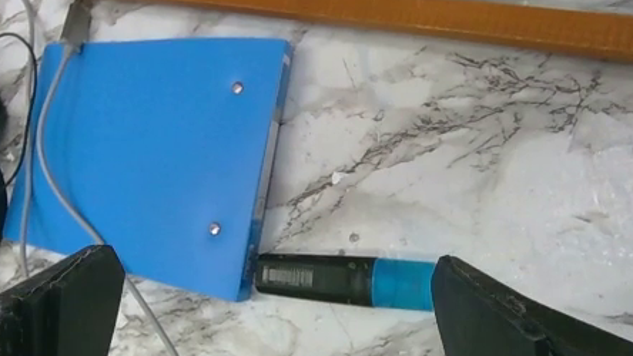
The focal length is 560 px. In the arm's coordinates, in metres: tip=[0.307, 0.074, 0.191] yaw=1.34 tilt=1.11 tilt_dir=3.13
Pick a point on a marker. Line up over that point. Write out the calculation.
Marker: pixel (344, 278)
Going straight down, the gripper lands at: (409, 289)
Gap right in the image ≈ -0.036 m
Gap up in the image ≈ 0.007 m
Image right, in the arm's axes = (cos(yaw), sin(yaw)) = (cos(1.34), sin(1.34)) = (0.229, 0.973)
Image up, in the arm's axes = (-sin(yaw), cos(yaw)) = (-0.973, 0.229)
Move = gap right * image right + gap up * image up = -0.036 * (0.229, 0.973) + 0.007 * (-0.973, 0.229) = (-0.015, -0.033) m
Goal = tip + move = (0.307, 0.074) + (-0.015, -0.033) = (0.292, 0.041) m
Length of the move = sqrt((-0.015)^2 + (-0.033)^2) = 0.036 m
Already lined up (within 0.02 m)? 0.036 >= 0.02, so no
